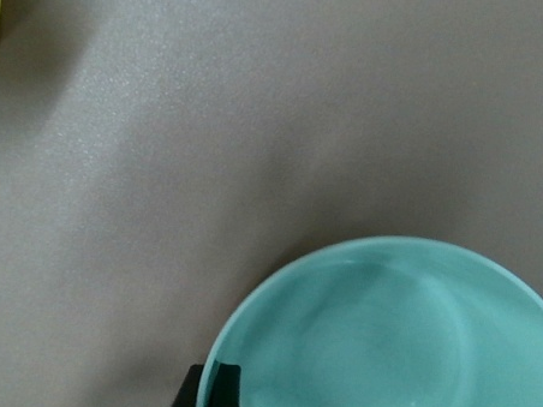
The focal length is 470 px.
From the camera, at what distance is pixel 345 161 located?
16.0 centimetres

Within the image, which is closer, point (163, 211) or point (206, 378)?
point (206, 378)

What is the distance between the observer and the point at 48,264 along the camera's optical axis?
0.155 m

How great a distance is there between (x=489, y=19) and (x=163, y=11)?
0.106m

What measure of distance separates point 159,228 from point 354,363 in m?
0.086

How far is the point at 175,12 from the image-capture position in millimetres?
148

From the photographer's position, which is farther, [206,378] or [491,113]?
[491,113]

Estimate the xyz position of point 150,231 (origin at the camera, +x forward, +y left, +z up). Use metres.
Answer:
(0.157, 0.041, -0.009)

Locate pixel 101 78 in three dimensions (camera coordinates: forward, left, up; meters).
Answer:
(0.148, 0.055, 0.040)

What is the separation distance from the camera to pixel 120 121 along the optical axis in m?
0.151

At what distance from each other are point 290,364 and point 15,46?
142 millimetres

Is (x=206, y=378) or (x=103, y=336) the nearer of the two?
(x=206, y=378)

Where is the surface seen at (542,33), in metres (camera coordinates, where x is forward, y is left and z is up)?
(0.161, -0.089, 0.056)

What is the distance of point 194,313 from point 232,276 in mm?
19

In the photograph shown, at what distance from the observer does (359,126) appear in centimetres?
15.9

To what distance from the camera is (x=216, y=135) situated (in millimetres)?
155

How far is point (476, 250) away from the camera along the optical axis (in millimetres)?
170

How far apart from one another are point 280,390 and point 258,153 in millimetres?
87

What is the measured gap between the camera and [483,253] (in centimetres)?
17.1

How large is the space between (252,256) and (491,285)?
77 mm

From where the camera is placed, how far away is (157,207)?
0.156 m
